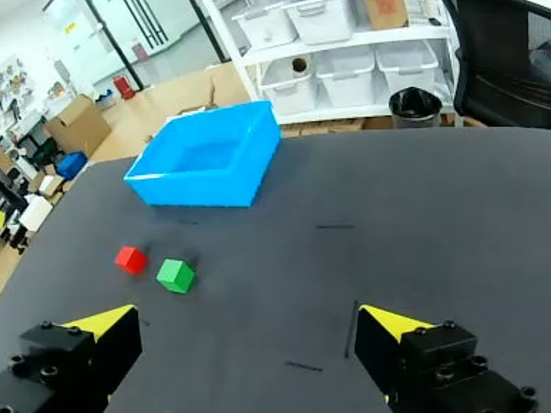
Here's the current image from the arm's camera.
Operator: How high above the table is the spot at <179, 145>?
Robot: 2.2cm
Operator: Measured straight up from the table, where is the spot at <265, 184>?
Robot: 0.0cm
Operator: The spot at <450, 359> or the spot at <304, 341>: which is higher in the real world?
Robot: The spot at <450, 359>
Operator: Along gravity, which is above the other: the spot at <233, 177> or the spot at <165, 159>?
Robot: The spot at <233, 177>
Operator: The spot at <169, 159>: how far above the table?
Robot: 2.3cm
